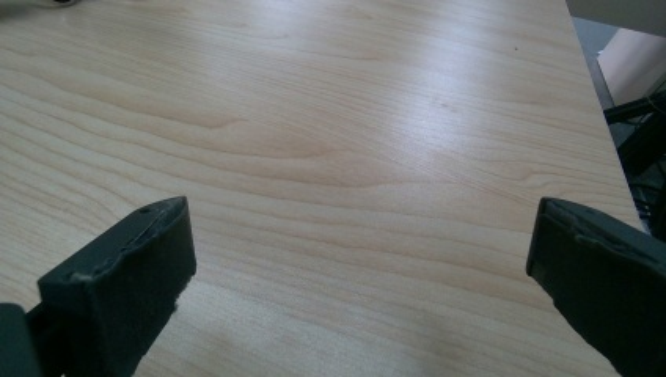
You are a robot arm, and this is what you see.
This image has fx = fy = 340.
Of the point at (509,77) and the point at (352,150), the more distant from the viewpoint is the point at (509,77).
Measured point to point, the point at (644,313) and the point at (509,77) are 212mm apart.
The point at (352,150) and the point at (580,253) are 113mm apart.
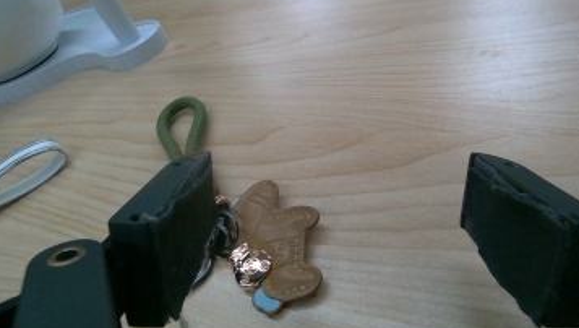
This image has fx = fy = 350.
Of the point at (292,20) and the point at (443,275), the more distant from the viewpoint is the point at (292,20).
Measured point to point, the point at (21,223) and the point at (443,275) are 225mm apart.
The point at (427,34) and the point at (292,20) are 113mm apart.
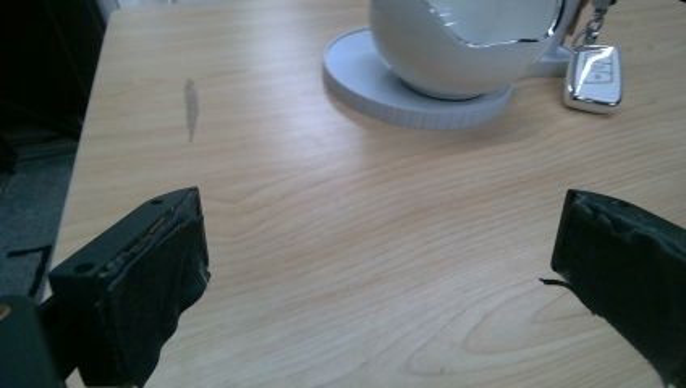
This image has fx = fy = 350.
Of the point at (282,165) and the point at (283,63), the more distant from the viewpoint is the point at (283,63).
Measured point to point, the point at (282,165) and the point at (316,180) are 26mm apart.
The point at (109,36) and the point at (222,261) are 313mm apart.
